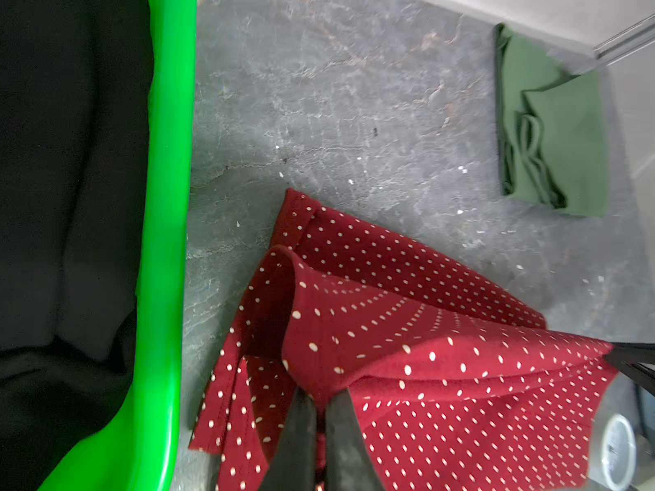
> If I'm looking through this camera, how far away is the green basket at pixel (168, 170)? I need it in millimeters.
127 millimetres
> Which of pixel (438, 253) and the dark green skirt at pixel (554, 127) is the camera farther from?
the dark green skirt at pixel (554, 127)
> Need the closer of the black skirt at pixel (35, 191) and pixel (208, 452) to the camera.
the black skirt at pixel (35, 191)
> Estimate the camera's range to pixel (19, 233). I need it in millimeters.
150 millimetres
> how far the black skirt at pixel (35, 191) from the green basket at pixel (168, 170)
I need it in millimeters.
95 millimetres
